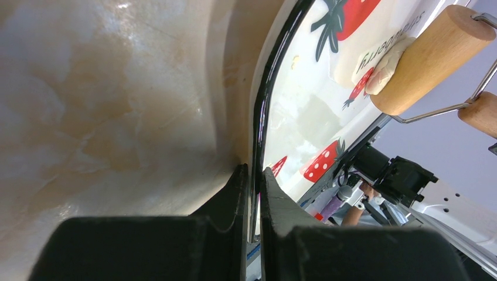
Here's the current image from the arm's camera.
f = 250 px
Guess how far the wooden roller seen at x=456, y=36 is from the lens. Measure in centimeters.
18.0 cm from the camera.
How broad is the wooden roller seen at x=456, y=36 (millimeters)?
That'd be about 39 mm.
